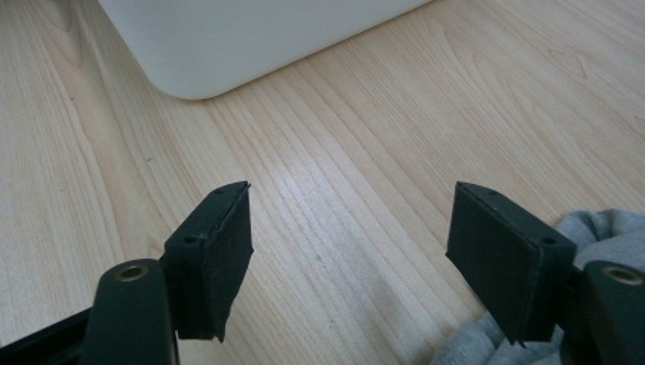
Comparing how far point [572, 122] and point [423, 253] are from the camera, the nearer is point [423, 253].
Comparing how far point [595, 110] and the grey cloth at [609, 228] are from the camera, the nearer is the grey cloth at [609, 228].
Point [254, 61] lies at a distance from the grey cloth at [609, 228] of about 8 in.
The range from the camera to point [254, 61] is 8 in.
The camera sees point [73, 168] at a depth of 7 in.
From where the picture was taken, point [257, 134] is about 8 in away.
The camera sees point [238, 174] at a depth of 7 in.
